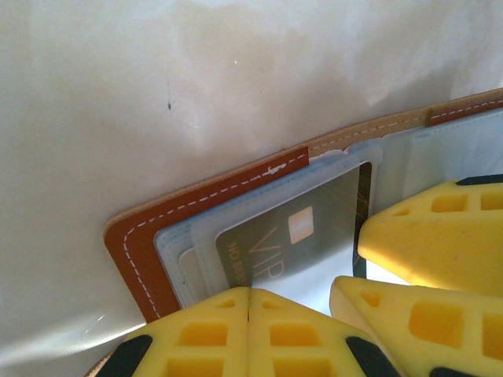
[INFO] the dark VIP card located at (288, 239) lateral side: Right
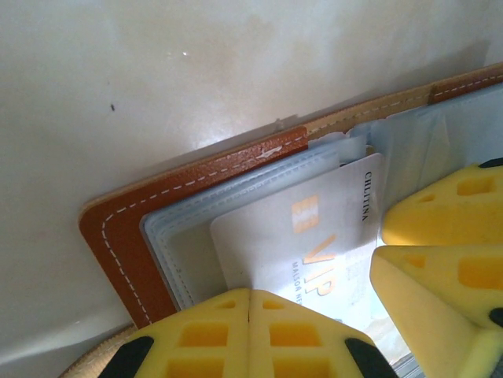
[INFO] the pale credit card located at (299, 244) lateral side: Right
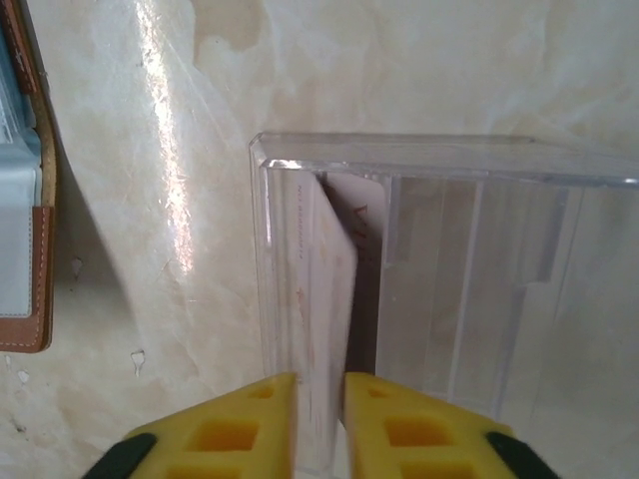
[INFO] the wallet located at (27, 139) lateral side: Left
